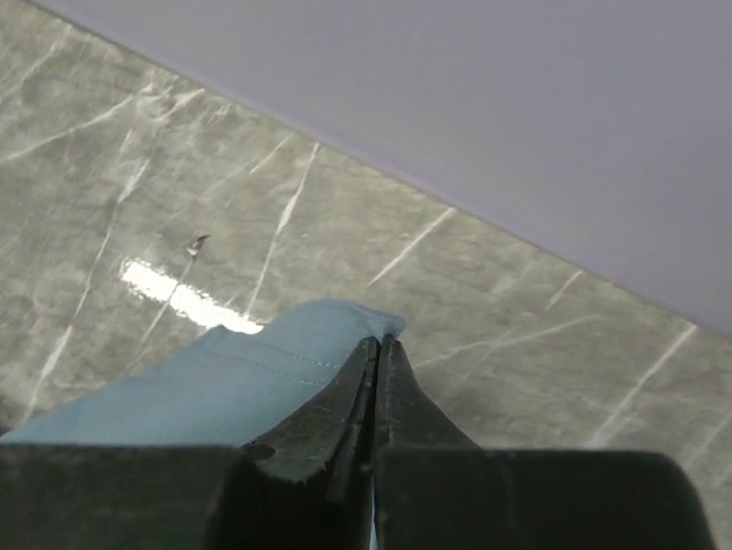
From the viewpoint of this photo, the point at column 536, row 299 is 11.9 inches away.
From the viewpoint of this photo, the point at column 399, row 129 is 13.1 inches away.
From the viewpoint of this photo, the point at column 610, row 549 is 1.1 inches away.
From the viewpoint of this photo, the point at column 624, row 43 is 13.1 inches away.
From the viewpoint of this photo, the point at column 15, row 388 is 12.6 inches away.
From the viewpoint of this photo, the point at column 439, row 309 is 12.0 inches away.
